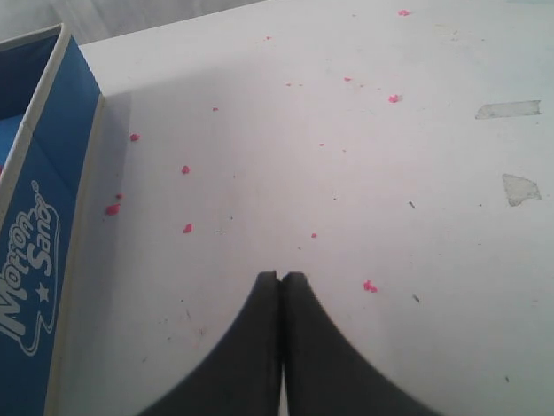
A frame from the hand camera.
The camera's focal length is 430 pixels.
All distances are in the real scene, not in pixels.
How much is the distance from point (177, 377) to point (10, 246)? roughly 0.106m
Would you say point (511, 365) lies more than 0.3m from where the camera is? no
Report the depth value at point (439, 113). That's 0.364m.
Give me the depth of point (356, 398). Point (356, 398) sits about 0.065m away.
depth of point (10, 246) About 0.217m from the camera.
Point (147, 56) — depth? About 0.555m from the camera.
what is distance of point (327, 185) to the camera The camera is 0.322m from point (327, 185).
